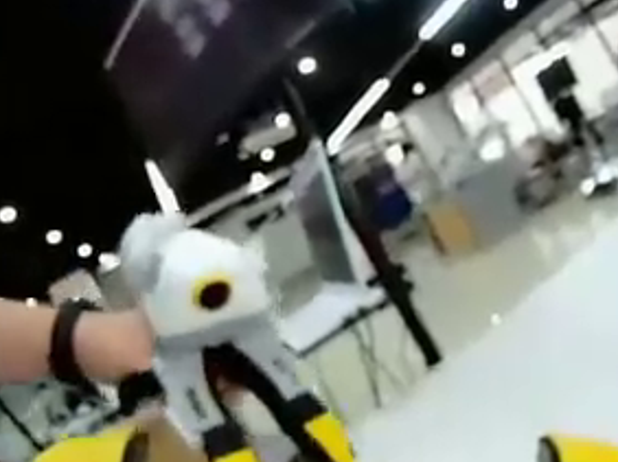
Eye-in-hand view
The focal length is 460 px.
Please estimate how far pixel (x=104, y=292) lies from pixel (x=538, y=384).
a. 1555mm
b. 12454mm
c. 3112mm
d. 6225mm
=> d
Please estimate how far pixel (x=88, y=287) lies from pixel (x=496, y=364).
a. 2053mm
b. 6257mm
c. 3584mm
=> b
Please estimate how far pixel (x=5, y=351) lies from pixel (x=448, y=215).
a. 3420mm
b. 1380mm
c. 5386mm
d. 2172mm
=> c
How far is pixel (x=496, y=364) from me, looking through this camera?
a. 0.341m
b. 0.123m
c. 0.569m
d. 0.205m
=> c
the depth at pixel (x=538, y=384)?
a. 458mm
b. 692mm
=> a
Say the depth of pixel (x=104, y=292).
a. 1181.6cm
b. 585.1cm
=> b
